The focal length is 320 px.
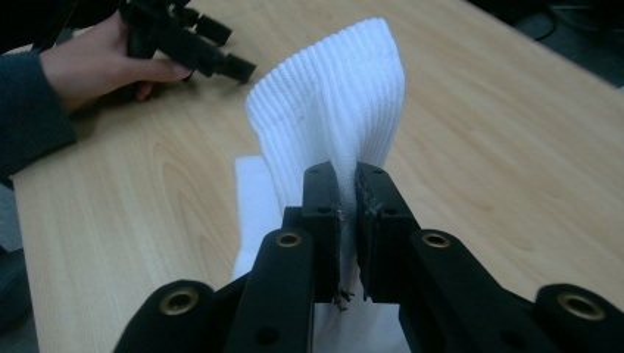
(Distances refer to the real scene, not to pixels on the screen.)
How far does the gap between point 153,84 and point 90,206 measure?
5.60 inches

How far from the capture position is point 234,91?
14.31 inches

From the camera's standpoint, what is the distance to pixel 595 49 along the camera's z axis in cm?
122.7

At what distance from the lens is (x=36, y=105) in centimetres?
27.9

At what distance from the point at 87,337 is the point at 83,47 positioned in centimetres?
24.8

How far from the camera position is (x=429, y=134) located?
331 mm

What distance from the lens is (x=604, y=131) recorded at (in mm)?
335

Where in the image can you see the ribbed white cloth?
(331,119)

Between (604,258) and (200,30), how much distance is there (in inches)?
17.91

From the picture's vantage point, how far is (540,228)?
0.273 metres

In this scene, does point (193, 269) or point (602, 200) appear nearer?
point (193, 269)

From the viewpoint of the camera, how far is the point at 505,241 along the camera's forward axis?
0.871ft

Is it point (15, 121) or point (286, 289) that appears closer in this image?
point (286, 289)

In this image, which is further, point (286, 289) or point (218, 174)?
point (218, 174)

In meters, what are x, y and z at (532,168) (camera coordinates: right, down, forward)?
(0.213, -0.007, 0.307)

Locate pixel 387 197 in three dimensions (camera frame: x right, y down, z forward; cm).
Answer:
(1.9, 0.6, 8.2)

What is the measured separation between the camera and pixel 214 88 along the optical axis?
0.366 meters

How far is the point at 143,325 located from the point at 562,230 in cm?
32.9
